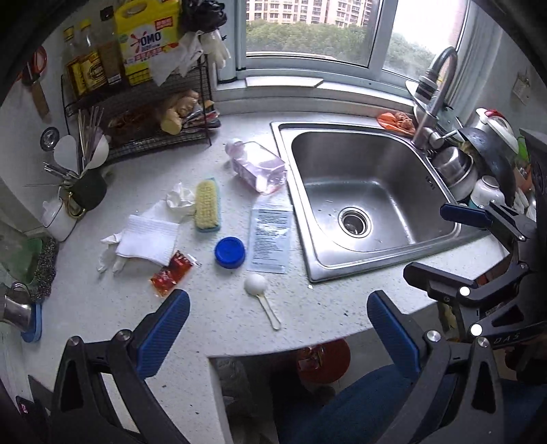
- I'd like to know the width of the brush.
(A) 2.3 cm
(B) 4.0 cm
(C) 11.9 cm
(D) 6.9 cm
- (B) 4.0 cm
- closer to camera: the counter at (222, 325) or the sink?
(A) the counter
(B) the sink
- (A) the counter
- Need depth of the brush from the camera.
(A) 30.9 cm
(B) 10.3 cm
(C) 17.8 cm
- (A) 30.9 cm
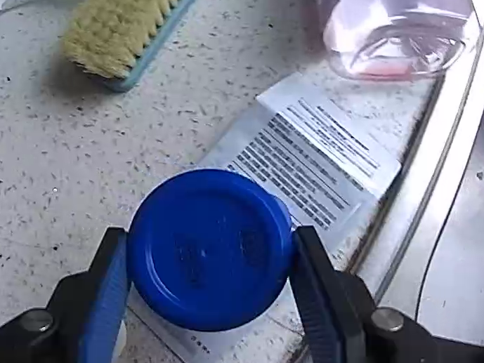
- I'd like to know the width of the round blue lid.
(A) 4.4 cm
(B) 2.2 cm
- (A) 4.4 cm
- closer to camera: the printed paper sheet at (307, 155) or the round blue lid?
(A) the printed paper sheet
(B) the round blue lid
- (B) the round blue lid
